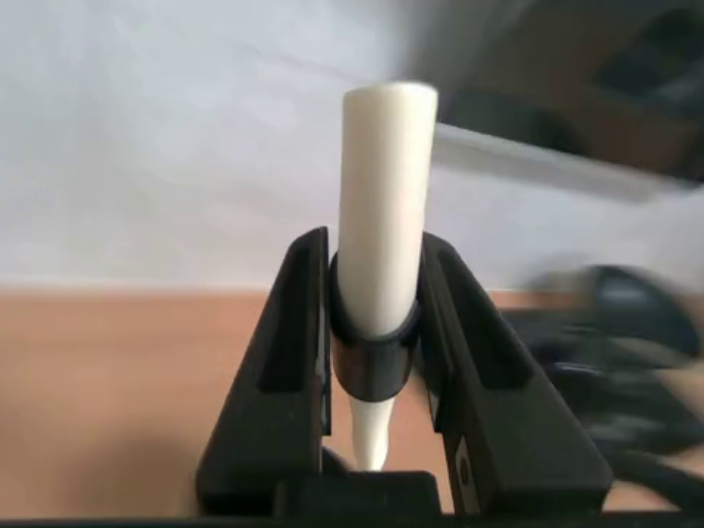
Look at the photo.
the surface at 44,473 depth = 47.4cm.
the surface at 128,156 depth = 65.8cm.
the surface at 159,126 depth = 65.1cm.
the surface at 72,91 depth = 57.7cm.
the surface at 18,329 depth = 60.4cm.
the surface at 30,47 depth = 53.0cm.
